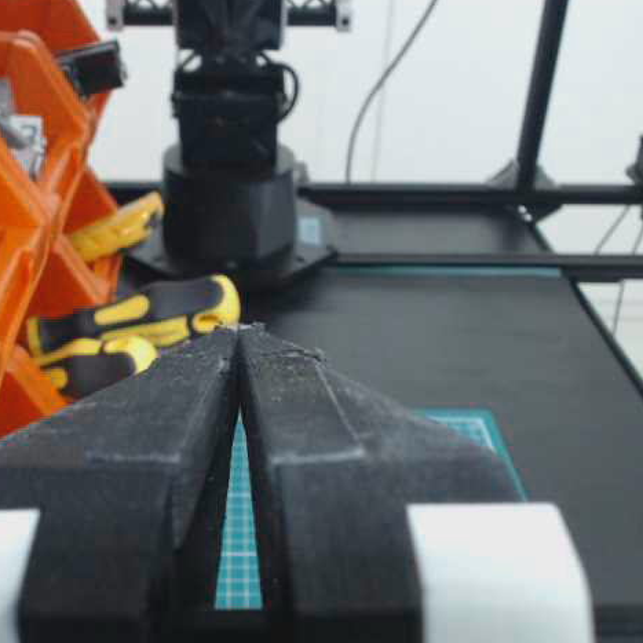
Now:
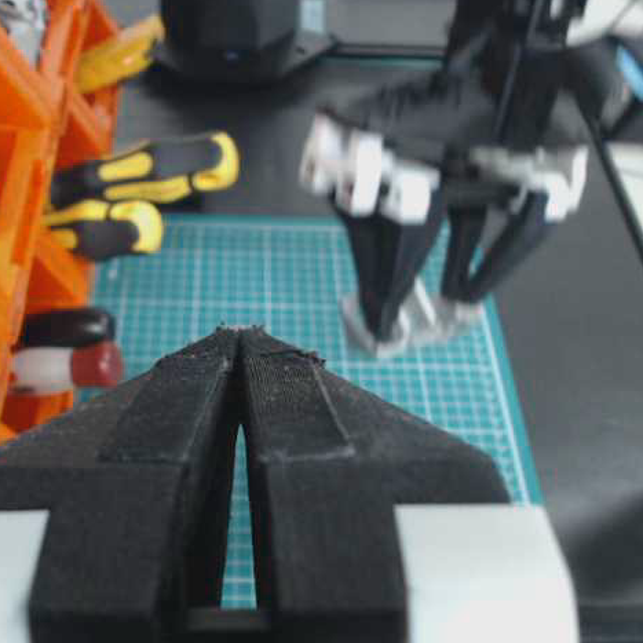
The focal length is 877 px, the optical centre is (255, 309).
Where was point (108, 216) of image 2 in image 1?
[101, 351]
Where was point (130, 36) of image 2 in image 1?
[129, 210]
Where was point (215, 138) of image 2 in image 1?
[216, 279]
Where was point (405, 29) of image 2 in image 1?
[401, 243]
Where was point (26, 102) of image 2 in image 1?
[17, 199]
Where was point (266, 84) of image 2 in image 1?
[267, 290]
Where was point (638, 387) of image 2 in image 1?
out of view
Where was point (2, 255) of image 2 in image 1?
out of view
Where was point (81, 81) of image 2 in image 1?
[80, 251]
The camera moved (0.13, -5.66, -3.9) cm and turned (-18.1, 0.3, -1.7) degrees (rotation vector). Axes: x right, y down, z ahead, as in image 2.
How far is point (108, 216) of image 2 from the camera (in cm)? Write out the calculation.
Match in image 1: (101, 351)
Lens distortion: small
Corrected for the turn = (101, 351) rotated by (18.1, -0.3, 1.7) degrees = (94, 63)
Parallax in y = 63 − 216 = -153 px
Pixels from centre = 63 − 309 = -246 px
Depth = (focal length × move down − pixels from centre × move ahead) / parallax = (877 × (-5.66) − (-246) × (-3.9)) / (-153) = (-4963.82 − 959.4) / (-153) = -5923.22 / (-153) = 38.7 cm
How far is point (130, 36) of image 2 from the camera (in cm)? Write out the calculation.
Match in image 1: (129, 210)
Lens distortion: small
Corrected for the turn = (129, 210) rotated by (18.1, -0.3, 1.7) degrees = (120, -96)
Parallax in y = -96 − 36 = -132 px
Pixels from centre = -96 − 309 = -405 px
Depth = (focal length × move down − pixels from centre × move ahead) / parallax = (877 × (-5.66) − (-405) × (-3.9)) / (-132) = (-4963.82 − 1579.5) / (-132) = -6543.32 / (-132) = 49.6 cm
